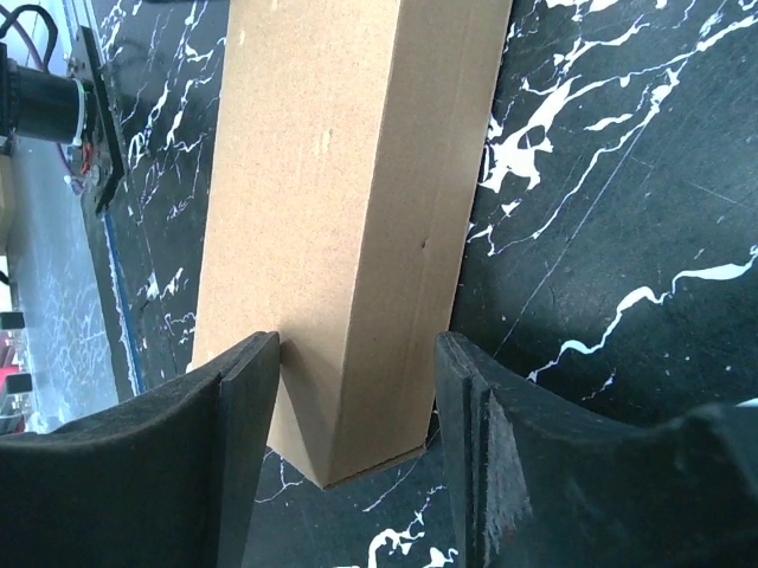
Along the line the hand is pointing, how far ahead of the fingertips does the cardboard at (357, 101) lie, in mm? Roughly is fine. -> 40 mm
